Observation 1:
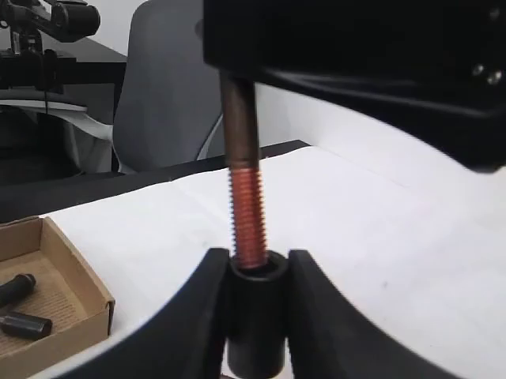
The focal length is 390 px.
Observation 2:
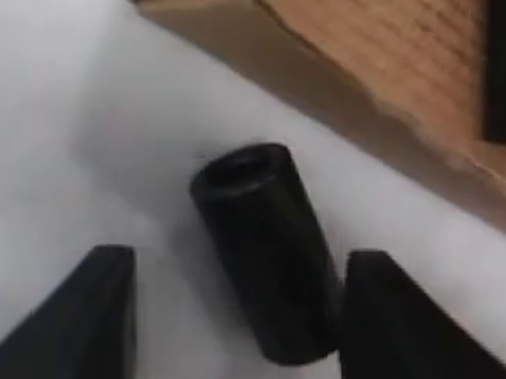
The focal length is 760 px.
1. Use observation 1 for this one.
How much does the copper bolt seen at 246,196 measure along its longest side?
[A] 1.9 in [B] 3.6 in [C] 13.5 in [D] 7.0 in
[A]
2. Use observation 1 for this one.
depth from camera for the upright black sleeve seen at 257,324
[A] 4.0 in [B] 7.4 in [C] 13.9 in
[A]
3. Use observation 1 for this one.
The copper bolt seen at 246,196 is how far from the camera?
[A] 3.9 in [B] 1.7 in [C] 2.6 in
[A]
